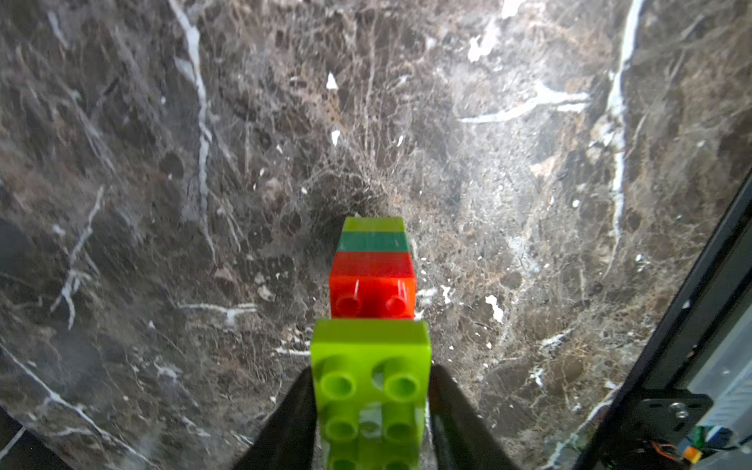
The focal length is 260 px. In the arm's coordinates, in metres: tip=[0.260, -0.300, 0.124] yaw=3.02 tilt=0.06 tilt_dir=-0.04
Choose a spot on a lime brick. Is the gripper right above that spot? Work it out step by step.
Lime brick: at (369, 356)
Spot straight below the gripper: (369, 377)
Offset right in the picture ≈ 0.000 m
Offset up in the picture ≈ 0.025 m
Picture right, in the arm's axes = (cos(yaw), sin(yaw)) = (cos(3.02), sin(3.02)) = (-0.993, 0.121)
Picture up, in the arm's axes = (-sin(yaw), cos(yaw)) = (-0.121, -0.993)
Move = offset right × picture right + offset up × picture up = 0.000 × (-0.993, 0.121) + 0.025 × (-0.121, -0.993) = (-0.003, -0.025) m
New position = tip + move = (0.260, -0.300) + (-0.003, -0.025) = (0.257, -0.325) m
Length of the move = √((-0.003)² + (-0.025)²) = 0.025 m
Lined up (within 0.02 m)? 0.025 ≥ 0.02, so no
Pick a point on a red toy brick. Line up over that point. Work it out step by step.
Red toy brick: at (372, 279)
Spot straight below the gripper: (369, 377)
Offset right in the picture ≈ -0.001 m
Offset up in the picture ≈ 0.025 m
Picture right, in the arm's axes = (cos(yaw), sin(yaw)) = (cos(3.02), sin(3.02)) = (-0.993, 0.121)
Picture up, in the arm's axes = (-sin(yaw), cos(yaw)) = (-0.121, -0.993)
Move = offset right × picture right + offset up × picture up = -0.001 × (-0.993, 0.121) + 0.025 × (-0.121, -0.993) = (-0.002, -0.025) m
New position = tip + move = (0.260, -0.300) + (-0.002, -0.025) = (0.258, -0.325) m
Length of the move = √((-0.002)² + (-0.025)²) = 0.025 m
Lined up before the move (within 0.02 m)? 0.025 ≥ 0.02, so no
